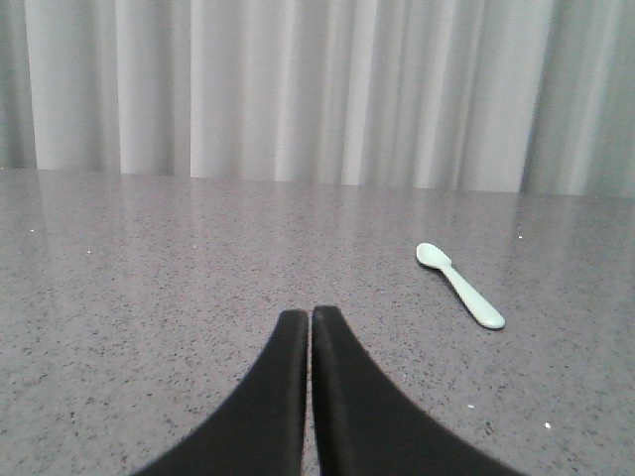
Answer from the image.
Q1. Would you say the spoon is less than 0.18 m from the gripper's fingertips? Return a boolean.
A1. false

